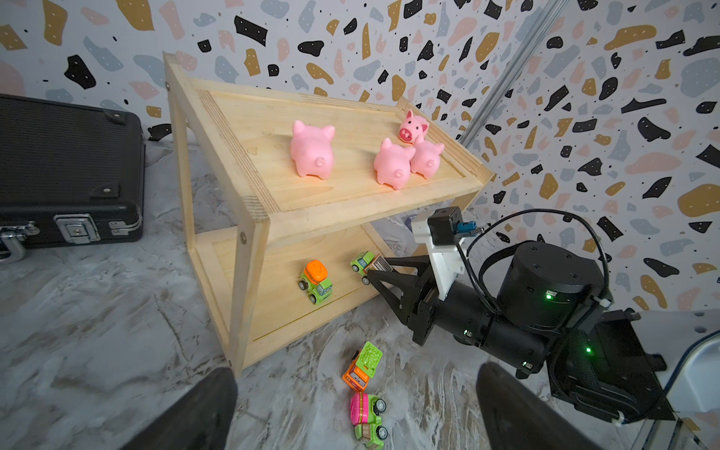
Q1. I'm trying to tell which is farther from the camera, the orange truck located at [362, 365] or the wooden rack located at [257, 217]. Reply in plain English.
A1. Comparing the wooden rack located at [257, 217] and the orange truck located at [362, 365], the more distant object is the orange truck.

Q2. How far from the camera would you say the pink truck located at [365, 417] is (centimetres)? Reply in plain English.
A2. The pink truck located at [365, 417] appears at a camera distance of 27.5 centimetres.

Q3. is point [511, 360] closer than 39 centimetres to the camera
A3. Yes.

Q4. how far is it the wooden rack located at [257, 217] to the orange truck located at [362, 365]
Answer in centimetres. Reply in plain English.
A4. The distance from the wooden rack located at [257, 217] to the orange truck located at [362, 365] is 24.4 centimetres.

